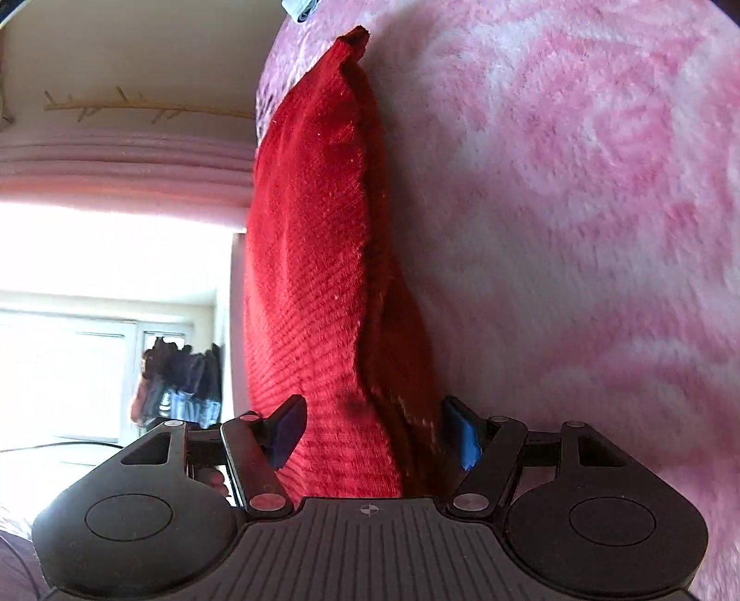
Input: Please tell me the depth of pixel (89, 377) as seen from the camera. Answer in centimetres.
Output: 145.5
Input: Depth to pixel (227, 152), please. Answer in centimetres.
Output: 125.3
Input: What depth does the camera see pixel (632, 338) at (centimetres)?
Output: 9.6
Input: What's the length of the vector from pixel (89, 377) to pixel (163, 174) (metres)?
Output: 1.247
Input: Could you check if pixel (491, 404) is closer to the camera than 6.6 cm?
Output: no
